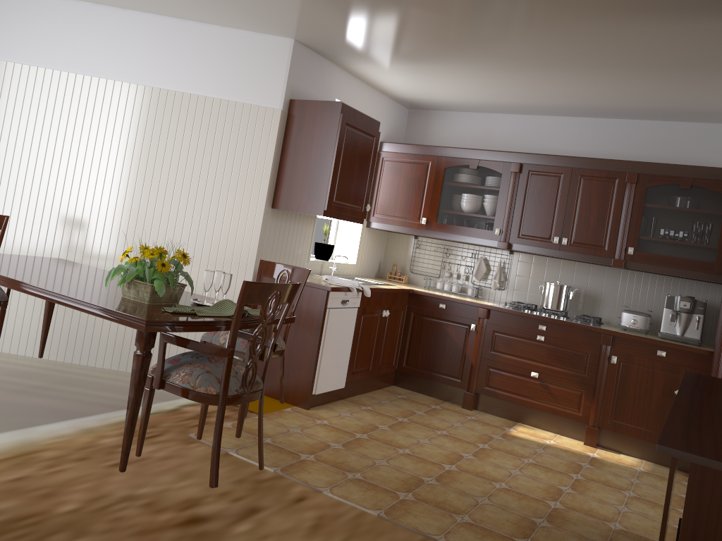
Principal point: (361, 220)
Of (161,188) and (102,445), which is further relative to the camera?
(161,188)

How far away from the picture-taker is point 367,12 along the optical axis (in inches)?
141

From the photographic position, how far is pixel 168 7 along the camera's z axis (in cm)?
411

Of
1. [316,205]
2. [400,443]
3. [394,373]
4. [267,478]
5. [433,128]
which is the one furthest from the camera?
[433,128]

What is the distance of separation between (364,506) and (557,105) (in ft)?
11.3

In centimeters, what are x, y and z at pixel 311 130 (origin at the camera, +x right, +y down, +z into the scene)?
(-34, -62, 427)

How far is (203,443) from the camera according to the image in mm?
3167

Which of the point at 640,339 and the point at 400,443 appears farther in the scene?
the point at 640,339

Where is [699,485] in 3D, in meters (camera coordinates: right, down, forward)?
(1.19, 0.93, 2.19)

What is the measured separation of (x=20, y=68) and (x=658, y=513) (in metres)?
4.74

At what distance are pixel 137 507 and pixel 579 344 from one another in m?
3.16

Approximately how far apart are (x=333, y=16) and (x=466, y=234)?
2.13 meters

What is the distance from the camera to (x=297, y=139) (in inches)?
170

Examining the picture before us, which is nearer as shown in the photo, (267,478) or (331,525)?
(331,525)

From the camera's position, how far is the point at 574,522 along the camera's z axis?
293cm

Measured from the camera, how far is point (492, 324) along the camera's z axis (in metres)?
4.75

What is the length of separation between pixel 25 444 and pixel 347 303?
6.85 feet

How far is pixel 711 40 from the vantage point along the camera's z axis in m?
3.17

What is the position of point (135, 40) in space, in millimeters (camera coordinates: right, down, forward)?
(-1551, -1242, 4292)

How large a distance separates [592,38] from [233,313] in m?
2.42

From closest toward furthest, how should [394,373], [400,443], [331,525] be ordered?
1. [331,525]
2. [400,443]
3. [394,373]

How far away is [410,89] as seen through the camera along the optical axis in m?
5.20

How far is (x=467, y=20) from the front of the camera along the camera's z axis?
11.3ft
